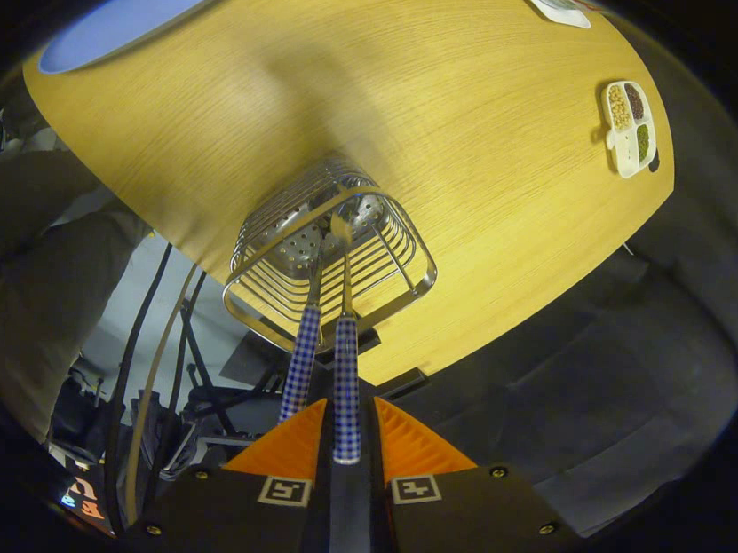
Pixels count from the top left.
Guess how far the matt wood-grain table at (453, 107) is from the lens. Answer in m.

about 0.172m

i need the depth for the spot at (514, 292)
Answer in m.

about 0.314m

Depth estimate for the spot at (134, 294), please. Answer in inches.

about 39.2in

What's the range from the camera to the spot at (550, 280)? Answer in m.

about 0.315m

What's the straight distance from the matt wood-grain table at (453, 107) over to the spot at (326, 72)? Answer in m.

about 0.097m

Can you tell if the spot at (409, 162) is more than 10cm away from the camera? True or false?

true

